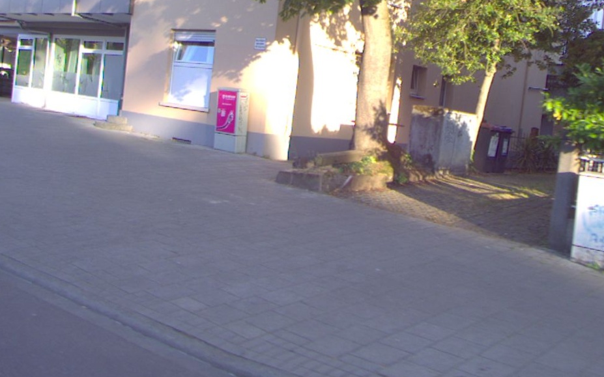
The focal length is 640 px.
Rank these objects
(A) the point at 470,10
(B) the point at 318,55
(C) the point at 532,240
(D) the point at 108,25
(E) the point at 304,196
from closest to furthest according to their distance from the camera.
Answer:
(C) the point at 532,240 → (E) the point at 304,196 → (A) the point at 470,10 → (B) the point at 318,55 → (D) the point at 108,25

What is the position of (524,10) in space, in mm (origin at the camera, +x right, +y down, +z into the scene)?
(4299, -3308, 11871)

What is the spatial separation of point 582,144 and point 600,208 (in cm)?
85

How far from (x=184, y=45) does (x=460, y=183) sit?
27.3 ft

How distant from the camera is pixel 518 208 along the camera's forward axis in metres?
9.80

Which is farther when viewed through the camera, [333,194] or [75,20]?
[75,20]

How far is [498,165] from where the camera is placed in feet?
47.6

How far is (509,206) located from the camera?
9.85 m

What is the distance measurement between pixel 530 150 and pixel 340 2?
28.2ft

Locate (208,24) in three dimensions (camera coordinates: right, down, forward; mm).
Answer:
(-2199, -3736, 15253)

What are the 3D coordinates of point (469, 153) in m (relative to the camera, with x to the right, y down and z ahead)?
(3.47, -0.68, 13.00)

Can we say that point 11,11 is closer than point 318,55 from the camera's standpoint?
No

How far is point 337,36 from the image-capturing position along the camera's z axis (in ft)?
49.5

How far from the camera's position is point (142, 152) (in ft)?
42.3

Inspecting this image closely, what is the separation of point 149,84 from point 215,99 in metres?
2.65

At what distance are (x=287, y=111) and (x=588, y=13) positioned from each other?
658 cm

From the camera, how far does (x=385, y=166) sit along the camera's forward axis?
1095cm

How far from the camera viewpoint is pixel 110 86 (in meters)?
21.4

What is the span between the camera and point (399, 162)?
11.6 meters

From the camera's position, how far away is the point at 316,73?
14.7 meters

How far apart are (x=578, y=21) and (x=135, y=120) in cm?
1120

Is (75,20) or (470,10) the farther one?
(75,20)

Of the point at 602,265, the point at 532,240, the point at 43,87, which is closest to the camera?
the point at 602,265
